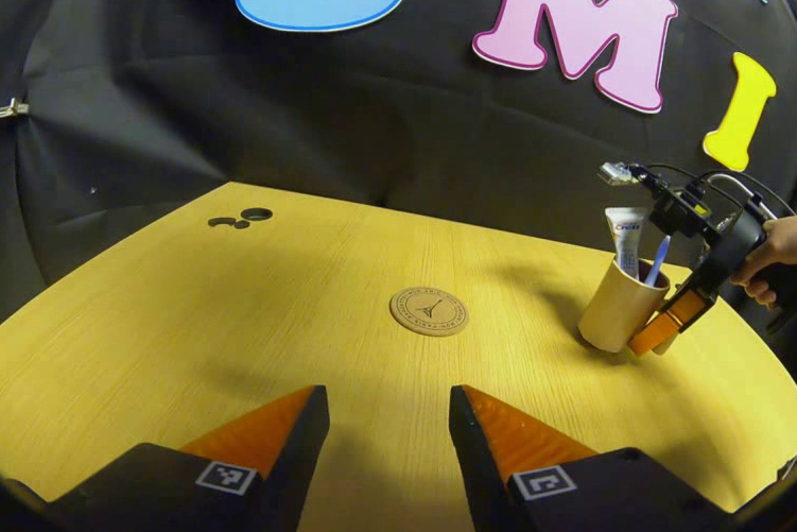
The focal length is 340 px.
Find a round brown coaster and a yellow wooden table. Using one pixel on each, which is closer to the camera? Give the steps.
Round brown coaster: at (428, 311), depth ≈ 37.2 cm
Yellow wooden table: at (195, 352), depth ≈ 24.7 cm
Compare the depths: 24.7 < 37.2
Closer: yellow wooden table
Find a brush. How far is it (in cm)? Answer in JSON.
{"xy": [658, 260], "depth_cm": 29.2}
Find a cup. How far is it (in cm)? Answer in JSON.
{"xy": [616, 309], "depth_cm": 30.9}
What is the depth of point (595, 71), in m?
0.414
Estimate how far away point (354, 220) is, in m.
0.586
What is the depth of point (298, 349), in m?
0.286
